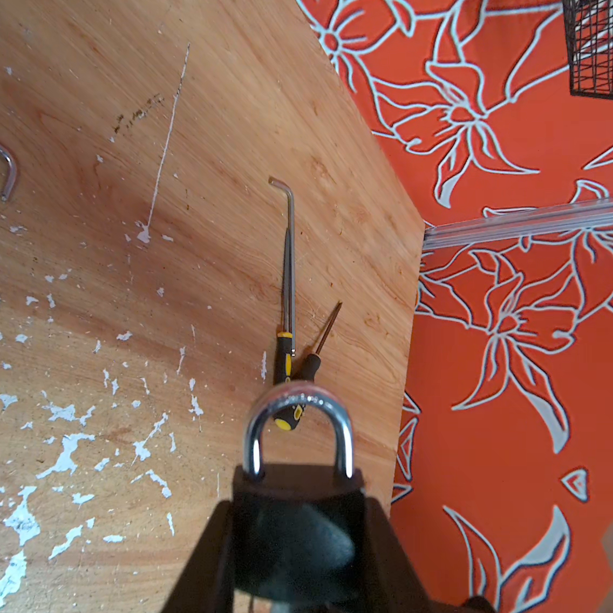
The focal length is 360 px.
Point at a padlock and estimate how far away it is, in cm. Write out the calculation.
Pixel: (298, 506)
Opposite edges: (233, 491), (363, 493)
Size in pixels = √((363 − 233)² + (493 − 491)²) = 130 px
Real size ≈ 3.1 cm
Distance = focal length × real size ÷ size in pixels = 360 × 3.1 ÷ 130 = 8.6 cm
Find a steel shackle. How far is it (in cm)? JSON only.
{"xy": [298, 392], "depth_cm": 8.3}
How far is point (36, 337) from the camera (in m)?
0.234
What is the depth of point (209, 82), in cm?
34.7
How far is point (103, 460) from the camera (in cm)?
26.3
